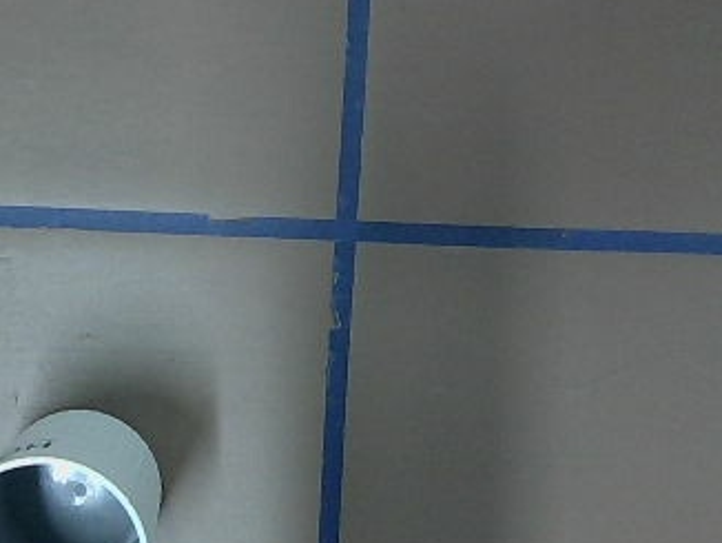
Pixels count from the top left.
**how far away is point 373,411 from the camera in this shot
Round it. Say it as you would aloud.**
forty-nine centimetres

**Find the depth of point 714,386. Round it. Say it as you would aloud.**
fifty-one centimetres

**is point 543,120 further away than 30 centimetres from cam
Return a boolean.**
true

